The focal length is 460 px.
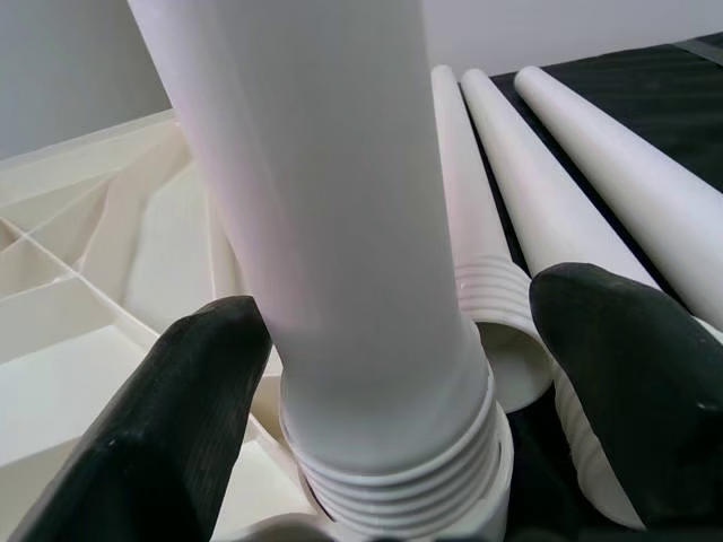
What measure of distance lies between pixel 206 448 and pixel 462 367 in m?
0.045

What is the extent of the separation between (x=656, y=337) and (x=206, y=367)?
0.068 m

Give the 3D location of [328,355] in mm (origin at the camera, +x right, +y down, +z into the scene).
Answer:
(-5, 14, 74)

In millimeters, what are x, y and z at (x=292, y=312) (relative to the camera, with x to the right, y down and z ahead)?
(-11, 7, 71)

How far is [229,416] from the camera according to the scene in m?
0.079

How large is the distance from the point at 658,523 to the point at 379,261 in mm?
54

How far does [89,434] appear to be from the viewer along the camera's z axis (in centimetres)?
6.0

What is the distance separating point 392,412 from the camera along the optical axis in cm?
7.8

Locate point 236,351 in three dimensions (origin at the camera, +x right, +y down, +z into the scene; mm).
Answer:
(-22, 15, 82)

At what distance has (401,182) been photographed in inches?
2.43

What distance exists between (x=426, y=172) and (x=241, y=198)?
26mm

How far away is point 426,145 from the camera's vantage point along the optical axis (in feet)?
0.208

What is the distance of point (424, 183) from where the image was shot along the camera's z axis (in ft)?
0.212

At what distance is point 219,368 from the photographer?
77 millimetres

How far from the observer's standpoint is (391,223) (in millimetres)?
63

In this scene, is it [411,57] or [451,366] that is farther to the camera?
[451,366]

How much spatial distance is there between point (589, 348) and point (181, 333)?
0.231 feet

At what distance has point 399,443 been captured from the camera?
0.260 ft

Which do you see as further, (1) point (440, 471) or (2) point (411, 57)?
(1) point (440, 471)
